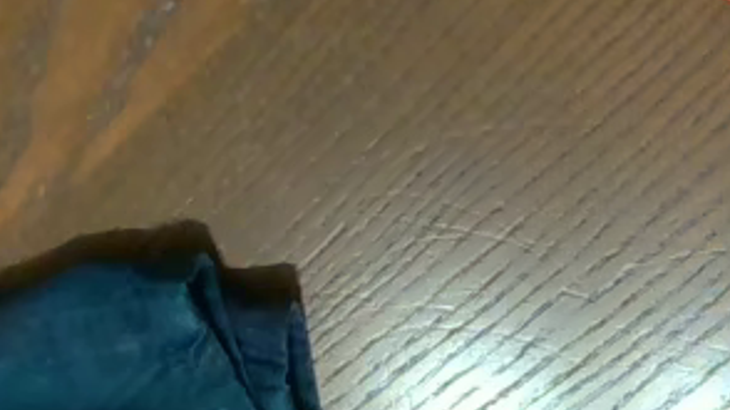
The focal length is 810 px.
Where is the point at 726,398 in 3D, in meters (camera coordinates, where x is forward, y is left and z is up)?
(0.197, -0.089, -0.048)

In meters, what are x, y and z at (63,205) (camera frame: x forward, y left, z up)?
(0.207, 0.078, 0.000)

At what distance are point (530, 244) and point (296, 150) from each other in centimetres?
6.0

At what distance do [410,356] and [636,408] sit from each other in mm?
58

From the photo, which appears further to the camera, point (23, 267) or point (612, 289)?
point (23, 267)

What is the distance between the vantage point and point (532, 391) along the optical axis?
20.3 centimetres

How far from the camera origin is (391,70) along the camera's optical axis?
187mm

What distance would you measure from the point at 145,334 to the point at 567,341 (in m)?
0.109

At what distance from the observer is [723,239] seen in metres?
0.187

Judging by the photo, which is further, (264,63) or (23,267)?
(23,267)

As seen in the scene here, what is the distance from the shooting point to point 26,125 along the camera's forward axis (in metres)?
0.203

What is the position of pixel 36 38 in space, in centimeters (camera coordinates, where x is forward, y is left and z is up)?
(19.6, 8.0, 4.0)

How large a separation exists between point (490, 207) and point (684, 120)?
47 millimetres

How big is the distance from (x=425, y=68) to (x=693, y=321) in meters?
0.088

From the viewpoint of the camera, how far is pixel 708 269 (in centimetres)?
18.9

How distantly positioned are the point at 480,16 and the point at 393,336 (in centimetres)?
8.1

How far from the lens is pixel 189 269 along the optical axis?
0.206 m

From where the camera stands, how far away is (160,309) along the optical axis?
0.208 m

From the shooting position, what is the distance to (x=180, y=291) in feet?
0.675

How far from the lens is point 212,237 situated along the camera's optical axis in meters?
0.204

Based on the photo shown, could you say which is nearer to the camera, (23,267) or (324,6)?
(324,6)
